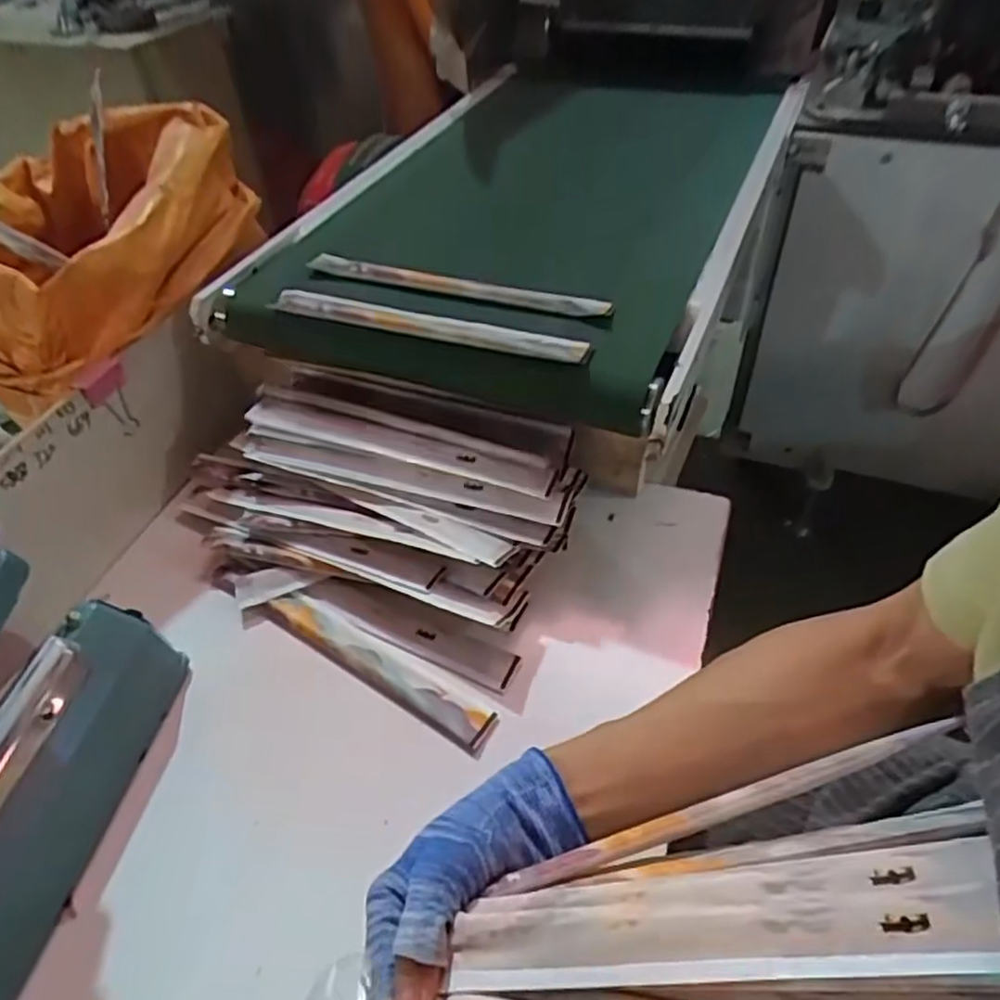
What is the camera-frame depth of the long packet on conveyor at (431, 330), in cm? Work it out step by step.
Edge pixels: (277, 299), (588, 356)
True size across the view ≈ 25.2 cm
Size in pixels = sqrt((588 - 277)^2 + (356 - 299)^2) = 316 px
Focal length ≈ 680 px
Distance from the camera = focal length * true size / size in pixels = 680 * 25.2 / 316 = 54.2 cm
